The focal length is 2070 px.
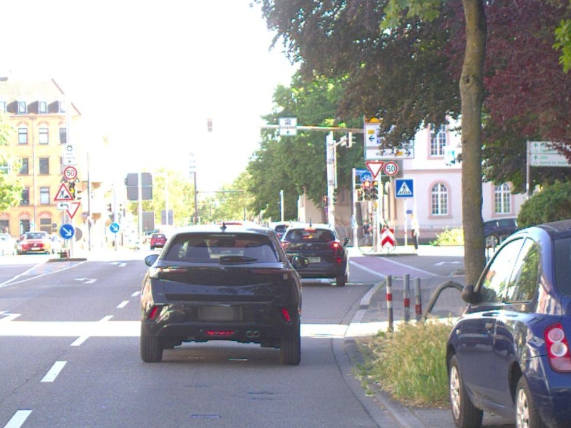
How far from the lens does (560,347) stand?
1274cm

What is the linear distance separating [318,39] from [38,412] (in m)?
34.2

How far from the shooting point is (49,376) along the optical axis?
20.3 meters

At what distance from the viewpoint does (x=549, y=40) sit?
27.2 m

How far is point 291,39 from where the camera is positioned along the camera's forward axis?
50.7 m

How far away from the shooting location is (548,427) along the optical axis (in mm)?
12884

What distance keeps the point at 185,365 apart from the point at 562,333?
33.2 ft

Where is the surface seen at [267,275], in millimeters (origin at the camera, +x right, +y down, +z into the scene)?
(-190, 651, 21947)

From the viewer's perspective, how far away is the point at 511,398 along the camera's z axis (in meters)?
14.1

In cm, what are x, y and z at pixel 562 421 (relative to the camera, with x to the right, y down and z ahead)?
(167, 124, 1262)

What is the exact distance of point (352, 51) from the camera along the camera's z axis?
50020mm

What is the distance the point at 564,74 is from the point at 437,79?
25464 millimetres

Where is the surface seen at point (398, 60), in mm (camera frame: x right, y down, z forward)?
(2779, -3775, 51498)

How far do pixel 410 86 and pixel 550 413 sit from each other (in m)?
39.3

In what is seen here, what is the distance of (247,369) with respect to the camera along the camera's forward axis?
22161 millimetres

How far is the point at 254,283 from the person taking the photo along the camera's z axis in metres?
21.9
